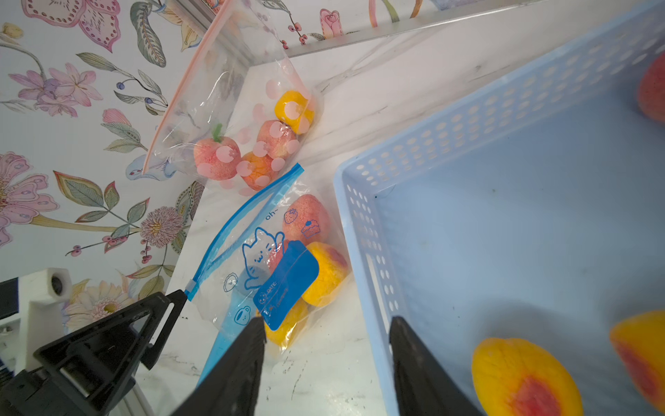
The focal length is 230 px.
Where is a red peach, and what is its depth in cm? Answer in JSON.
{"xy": [306, 223], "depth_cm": 28.8}
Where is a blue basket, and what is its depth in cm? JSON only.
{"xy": [502, 211], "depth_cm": 23.6}
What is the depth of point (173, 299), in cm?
21.4
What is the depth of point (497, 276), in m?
0.224
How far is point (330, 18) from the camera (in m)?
0.434
